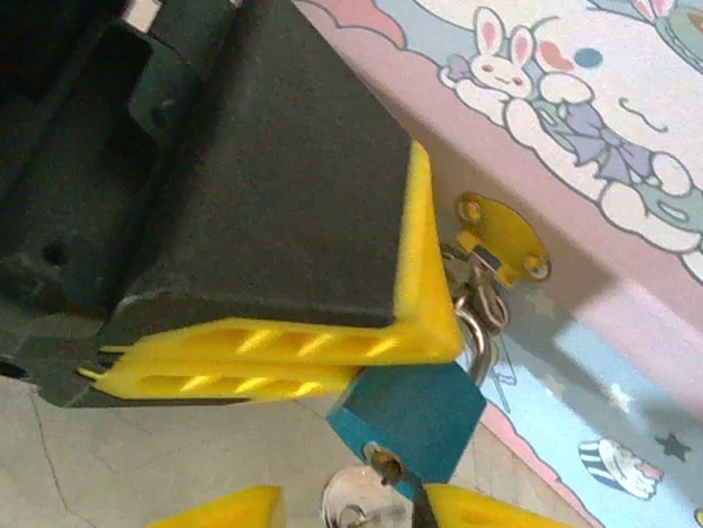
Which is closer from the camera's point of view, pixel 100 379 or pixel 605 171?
pixel 100 379

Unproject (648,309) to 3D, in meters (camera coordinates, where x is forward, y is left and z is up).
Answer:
(0.103, -0.050, -0.008)

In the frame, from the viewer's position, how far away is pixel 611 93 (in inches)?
5.15

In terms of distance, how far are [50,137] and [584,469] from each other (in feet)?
0.426

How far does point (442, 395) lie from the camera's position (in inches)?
4.32

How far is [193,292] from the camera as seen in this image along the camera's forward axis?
68mm

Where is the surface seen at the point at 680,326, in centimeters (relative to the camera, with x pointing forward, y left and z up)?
(10.1, -5.4, -1.0)

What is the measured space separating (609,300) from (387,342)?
0.045 metres

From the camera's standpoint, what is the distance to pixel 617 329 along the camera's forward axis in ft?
0.362

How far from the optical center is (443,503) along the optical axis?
8.1cm

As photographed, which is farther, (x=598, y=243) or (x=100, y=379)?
(x=598, y=243)

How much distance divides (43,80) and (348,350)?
0.169 feet

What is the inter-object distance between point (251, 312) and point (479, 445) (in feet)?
0.360

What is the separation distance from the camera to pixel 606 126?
4.91 inches

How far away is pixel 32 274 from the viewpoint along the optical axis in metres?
0.065

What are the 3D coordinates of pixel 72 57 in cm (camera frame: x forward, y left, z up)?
(7.4, 3.4, 2.5)

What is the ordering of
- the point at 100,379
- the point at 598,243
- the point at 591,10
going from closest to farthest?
1. the point at 100,379
2. the point at 598,243
3. the point at 591,10

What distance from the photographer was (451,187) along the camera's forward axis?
120mm

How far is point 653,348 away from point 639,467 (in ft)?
0.118

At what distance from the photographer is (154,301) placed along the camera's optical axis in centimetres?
6.8

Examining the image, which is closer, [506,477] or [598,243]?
[598,243]

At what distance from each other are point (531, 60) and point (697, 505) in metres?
0.097

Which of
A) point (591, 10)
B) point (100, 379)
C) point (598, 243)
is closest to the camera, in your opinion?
point (100, 379)
